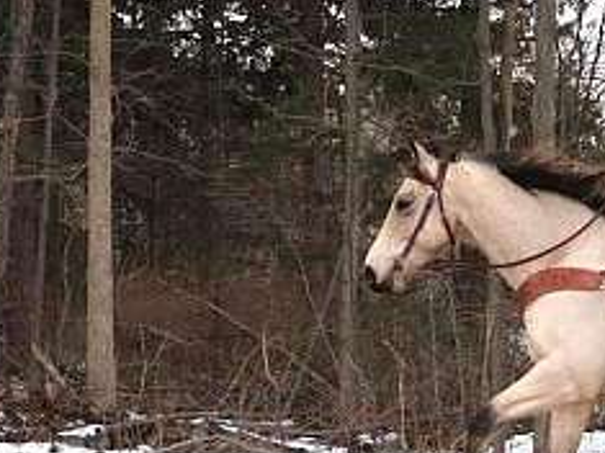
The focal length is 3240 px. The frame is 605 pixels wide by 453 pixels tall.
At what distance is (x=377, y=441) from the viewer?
3302 centimetres

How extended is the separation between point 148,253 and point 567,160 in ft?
137

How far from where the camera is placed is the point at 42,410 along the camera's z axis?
33100 mm

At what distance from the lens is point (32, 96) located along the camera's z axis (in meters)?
56.8

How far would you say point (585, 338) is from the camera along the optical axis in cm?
1553

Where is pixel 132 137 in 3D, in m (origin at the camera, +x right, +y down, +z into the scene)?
(-3.06, -1.60, 58.53)

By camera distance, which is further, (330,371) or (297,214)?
(297,214)

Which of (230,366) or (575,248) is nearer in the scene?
(575,248)

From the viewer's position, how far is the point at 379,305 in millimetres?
49925

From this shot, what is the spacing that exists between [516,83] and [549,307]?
1351 inches

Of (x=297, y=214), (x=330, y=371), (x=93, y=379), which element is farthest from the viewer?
(x=297, y=214)

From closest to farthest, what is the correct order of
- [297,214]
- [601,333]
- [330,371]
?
[601,333]
[330,371]
[297,214]

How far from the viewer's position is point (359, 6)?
53.1 metres

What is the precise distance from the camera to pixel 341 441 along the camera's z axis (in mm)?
32380

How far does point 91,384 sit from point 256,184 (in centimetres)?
2032

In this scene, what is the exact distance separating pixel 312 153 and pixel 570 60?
501 cm

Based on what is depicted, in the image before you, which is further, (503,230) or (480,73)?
(480,73)

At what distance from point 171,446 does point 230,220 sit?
25.4 metres

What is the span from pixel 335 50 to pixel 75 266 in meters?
9.71

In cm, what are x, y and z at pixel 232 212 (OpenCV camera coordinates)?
(-120, -24, 5585)

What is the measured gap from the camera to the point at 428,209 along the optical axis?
16550 millimetres

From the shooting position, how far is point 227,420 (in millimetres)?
33166

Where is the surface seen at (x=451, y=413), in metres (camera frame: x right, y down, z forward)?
(1.60, 2.00, 34.59)
